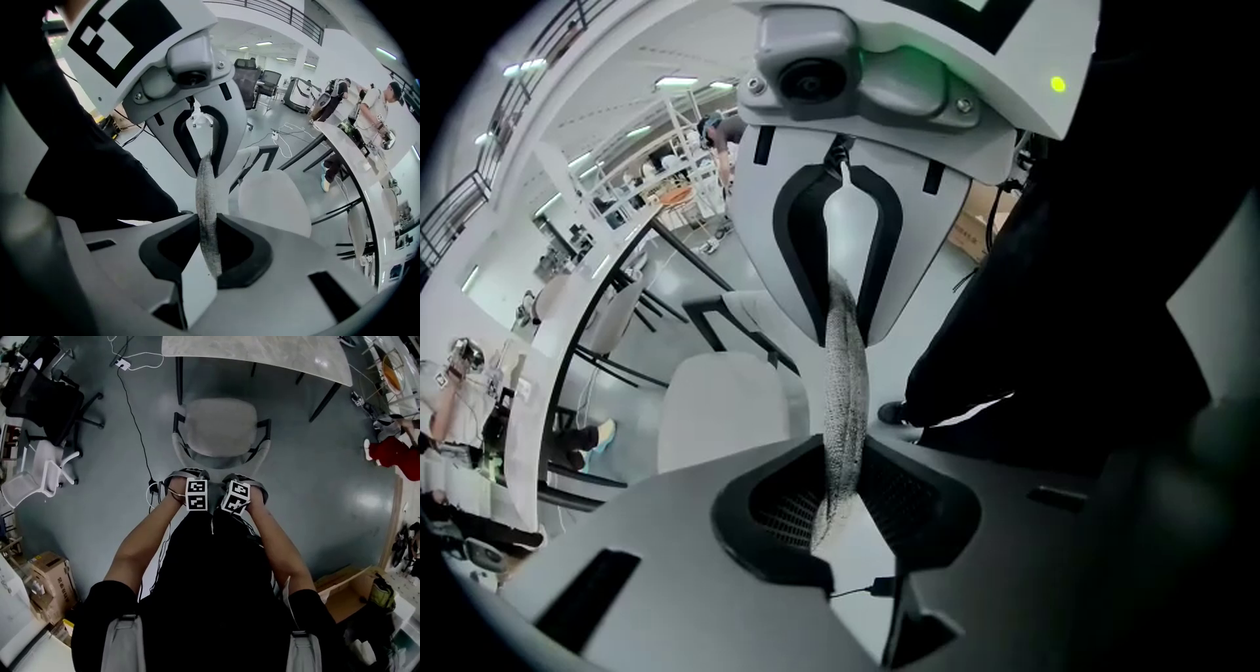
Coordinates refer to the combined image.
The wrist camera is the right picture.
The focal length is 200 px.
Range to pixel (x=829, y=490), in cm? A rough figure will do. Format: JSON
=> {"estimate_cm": 8}
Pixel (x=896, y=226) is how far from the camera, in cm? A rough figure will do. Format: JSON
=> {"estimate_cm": 7}
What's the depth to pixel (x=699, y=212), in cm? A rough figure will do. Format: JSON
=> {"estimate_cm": 180}
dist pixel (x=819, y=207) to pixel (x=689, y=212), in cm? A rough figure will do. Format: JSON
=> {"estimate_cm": 273}
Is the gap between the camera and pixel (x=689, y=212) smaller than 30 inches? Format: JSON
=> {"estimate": false}
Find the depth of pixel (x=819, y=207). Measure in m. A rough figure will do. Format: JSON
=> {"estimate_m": 0.09}
